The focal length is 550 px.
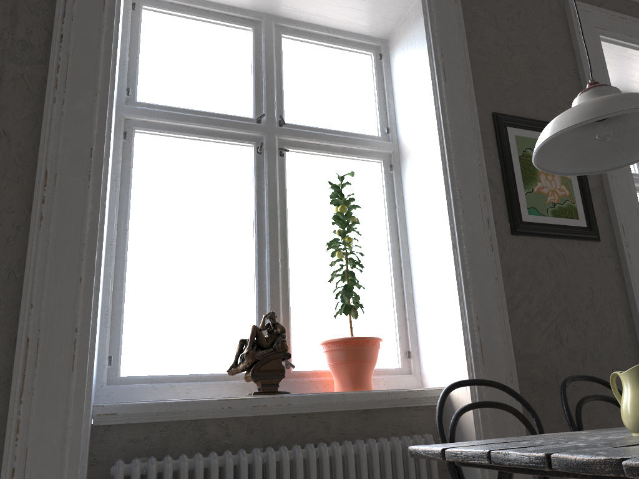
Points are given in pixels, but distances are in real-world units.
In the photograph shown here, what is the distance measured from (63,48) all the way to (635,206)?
2646 mm

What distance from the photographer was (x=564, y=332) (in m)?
2.41

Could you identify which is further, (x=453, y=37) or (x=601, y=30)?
(x=601, y=30)

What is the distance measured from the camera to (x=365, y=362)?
2.20 metres

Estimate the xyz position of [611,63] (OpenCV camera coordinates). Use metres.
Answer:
(1.64, -1.07, 3.38)

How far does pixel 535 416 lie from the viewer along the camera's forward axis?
1.93 m

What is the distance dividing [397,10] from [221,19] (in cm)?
89

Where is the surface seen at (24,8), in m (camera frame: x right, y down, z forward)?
(-1.12, -0.81, 1.94)

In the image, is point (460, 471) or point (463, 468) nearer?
point (460, 471)

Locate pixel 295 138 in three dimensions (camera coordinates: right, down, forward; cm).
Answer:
(-23, -48, 263)

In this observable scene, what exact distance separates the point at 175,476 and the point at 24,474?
0.50 metres

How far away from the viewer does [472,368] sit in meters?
2.17

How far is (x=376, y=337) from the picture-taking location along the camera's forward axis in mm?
2227

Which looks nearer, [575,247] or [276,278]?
[276,278]

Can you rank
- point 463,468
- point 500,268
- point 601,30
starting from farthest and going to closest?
1. point 601,30
2. point 500,268
3. point 463,468

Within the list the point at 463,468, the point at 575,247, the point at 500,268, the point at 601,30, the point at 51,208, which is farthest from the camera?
the point at 601,30

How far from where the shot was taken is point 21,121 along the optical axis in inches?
71.8

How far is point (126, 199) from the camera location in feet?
7.44

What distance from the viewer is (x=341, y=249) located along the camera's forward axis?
2.41 metres

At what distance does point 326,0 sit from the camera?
2.71 metres

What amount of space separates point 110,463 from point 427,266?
57.8 inches

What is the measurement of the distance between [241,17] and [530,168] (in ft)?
5.24

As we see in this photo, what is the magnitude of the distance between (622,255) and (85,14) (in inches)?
99.9
